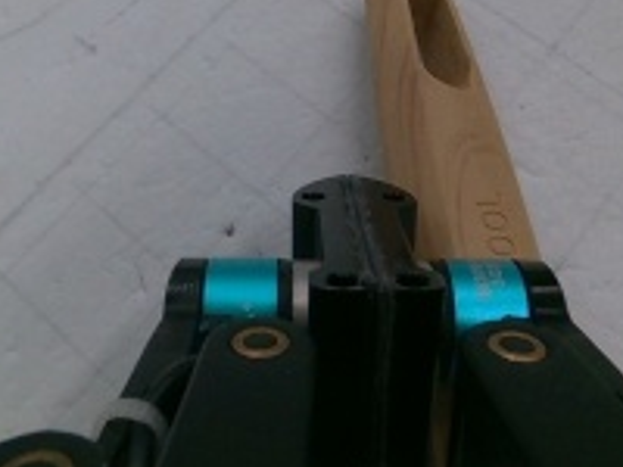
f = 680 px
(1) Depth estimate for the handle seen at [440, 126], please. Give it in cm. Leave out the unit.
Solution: 9.5
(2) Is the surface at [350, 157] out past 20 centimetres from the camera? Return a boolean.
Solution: false
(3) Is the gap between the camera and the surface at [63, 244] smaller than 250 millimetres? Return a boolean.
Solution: true
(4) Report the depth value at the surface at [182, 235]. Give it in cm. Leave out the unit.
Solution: 11.6
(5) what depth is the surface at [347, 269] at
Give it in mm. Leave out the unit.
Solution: 78
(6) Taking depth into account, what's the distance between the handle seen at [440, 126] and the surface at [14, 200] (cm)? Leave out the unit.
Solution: 7.4
